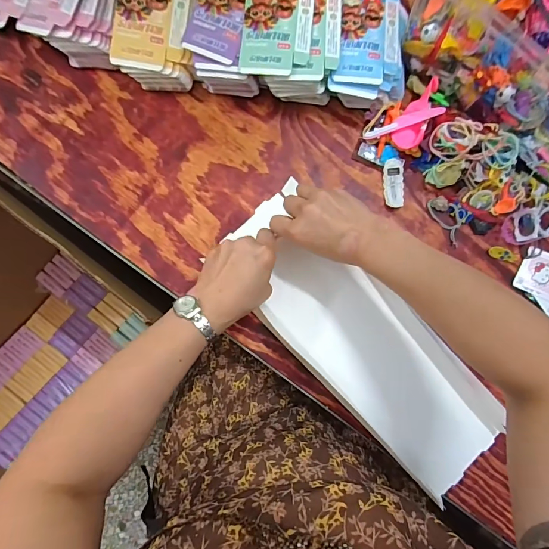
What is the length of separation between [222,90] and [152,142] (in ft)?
0.371

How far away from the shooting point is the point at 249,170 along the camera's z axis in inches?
20.28

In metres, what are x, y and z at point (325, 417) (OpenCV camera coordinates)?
(0.077, 0.213, 0.495)

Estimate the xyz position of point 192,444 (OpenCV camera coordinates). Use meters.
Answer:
(-0.107, 0.228, 0.454)

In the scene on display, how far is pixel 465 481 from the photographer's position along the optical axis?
1.428 feet

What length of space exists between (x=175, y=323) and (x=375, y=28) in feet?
1.484

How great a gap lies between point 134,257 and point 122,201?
0.076 meters

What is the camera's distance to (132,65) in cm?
49.9

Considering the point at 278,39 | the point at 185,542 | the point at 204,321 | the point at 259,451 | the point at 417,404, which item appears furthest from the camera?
the point at 278,39

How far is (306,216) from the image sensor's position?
0.378 m

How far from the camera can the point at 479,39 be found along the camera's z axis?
47.4cm

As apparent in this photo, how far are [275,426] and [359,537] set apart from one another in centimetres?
24.2

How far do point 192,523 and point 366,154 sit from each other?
485 mm

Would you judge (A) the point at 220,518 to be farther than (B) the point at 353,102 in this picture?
No

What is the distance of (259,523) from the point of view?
218 mm

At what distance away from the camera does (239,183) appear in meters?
0.511

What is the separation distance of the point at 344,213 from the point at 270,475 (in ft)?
0.931

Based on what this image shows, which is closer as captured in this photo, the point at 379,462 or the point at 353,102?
the point at 379,462

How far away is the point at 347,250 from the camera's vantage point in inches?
14.50

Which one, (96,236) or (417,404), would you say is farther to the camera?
(96,236)

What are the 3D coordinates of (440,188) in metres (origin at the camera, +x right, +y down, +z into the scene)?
(0.240, -0.117, 0.520)

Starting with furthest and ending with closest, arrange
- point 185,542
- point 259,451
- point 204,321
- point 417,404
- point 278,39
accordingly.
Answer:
point 278,39 > point 417,404 > point 259,451 > point 204,321 > point 185,542

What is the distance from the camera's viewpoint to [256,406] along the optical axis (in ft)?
1.631
